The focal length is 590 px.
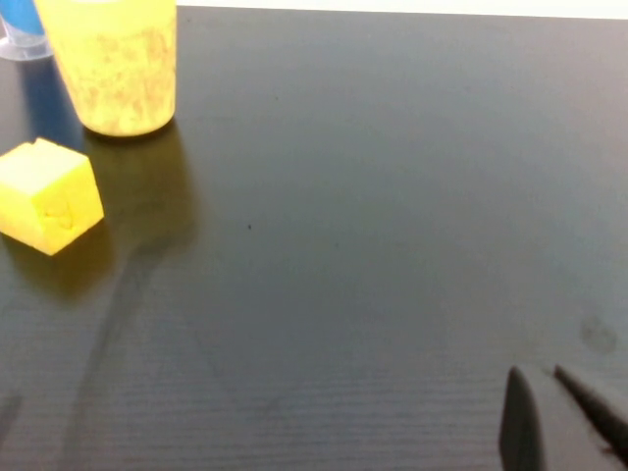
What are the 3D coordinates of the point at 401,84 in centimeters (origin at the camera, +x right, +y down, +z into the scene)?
(7.0, -11.6, 43.7)

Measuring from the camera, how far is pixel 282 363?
23.7 centimetres

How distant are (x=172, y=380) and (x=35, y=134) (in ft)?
0.709

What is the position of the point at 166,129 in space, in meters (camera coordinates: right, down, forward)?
(-0.089, -0.072, 0.377)

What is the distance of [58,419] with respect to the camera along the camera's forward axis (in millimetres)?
215

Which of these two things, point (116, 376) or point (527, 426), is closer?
point (527, 426)

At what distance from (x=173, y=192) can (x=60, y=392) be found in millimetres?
132

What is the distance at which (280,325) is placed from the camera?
252 millimetres

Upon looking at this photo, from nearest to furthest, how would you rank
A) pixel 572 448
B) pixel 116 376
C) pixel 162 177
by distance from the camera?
pixel 572 448, pixel 116 376, pixel 162 177

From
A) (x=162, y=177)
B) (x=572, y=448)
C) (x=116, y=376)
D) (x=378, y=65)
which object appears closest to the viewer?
(x=572, y=448)

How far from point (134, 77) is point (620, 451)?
1.052ft

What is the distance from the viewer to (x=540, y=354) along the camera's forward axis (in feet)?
0.803

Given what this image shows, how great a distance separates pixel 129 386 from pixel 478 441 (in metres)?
0.131

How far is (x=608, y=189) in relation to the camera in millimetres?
339

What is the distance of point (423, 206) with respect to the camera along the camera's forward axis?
32.1 cm

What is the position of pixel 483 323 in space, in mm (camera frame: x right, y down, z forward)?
(76, 35, 257)

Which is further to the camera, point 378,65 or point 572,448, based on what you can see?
point 378,65

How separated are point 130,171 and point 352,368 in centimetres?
18.1

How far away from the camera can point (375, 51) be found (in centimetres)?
48.2

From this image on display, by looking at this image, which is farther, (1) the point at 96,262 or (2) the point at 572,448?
(1) the point at 96,262

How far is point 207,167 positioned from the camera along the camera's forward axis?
0.344m

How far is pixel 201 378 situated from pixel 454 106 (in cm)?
27.5

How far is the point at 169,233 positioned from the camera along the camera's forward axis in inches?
11.72
